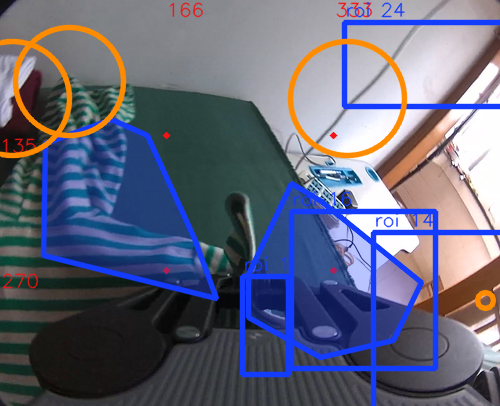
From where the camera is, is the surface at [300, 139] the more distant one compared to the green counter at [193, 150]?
Yes
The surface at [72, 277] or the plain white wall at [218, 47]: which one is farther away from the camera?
The plain white wall at [218, 47]
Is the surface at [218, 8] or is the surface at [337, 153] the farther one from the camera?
The surface at [337, 153]
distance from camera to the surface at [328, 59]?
About 18.7 inches
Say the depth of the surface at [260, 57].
About 16.5 inches
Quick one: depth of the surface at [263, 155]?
About 16.6 inches
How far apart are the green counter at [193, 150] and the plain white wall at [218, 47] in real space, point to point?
About 8.8 inches
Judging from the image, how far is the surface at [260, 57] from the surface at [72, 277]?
About 19.5 inches
